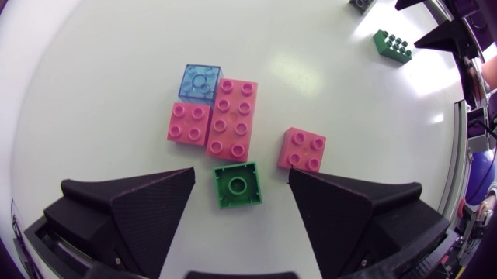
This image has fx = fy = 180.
Going from the small green brick at <238, 186> to the long red brick at <232, 120> in camera left/right, up/down and forward/back terms: 0.4 centimetres to the left, 4.9 centimetres up and 0.6 centimetres forward.
Going from the long red brick at <232, 120> to the small blue brick at <200, 81> in camera left/right, up/down and forward/back terms: 2.7 centimetres to the left, 3.2 centimetres up and 0.8 centimetres forward.
